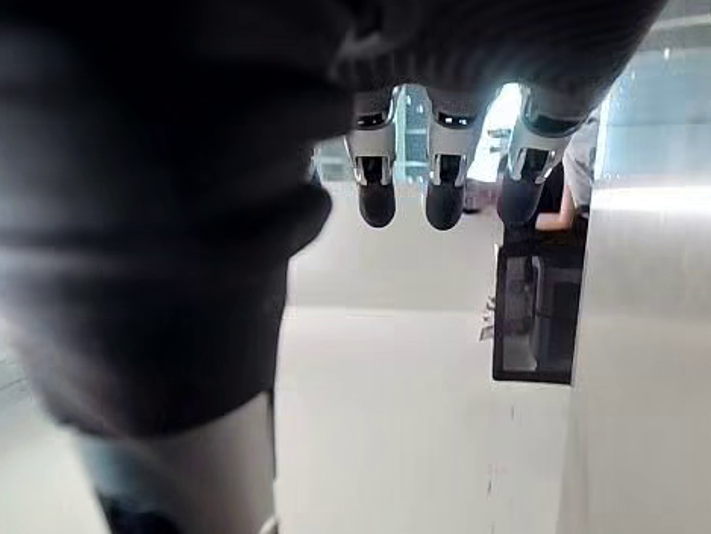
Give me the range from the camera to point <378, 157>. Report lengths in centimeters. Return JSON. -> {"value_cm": 17.7}
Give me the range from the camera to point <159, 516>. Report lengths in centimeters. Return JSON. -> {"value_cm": 6.5}
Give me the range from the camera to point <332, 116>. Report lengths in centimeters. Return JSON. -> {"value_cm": 5.9}
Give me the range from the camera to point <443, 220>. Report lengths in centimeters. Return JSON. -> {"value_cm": 19.7}
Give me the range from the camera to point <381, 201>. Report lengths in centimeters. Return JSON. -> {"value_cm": 19.2}
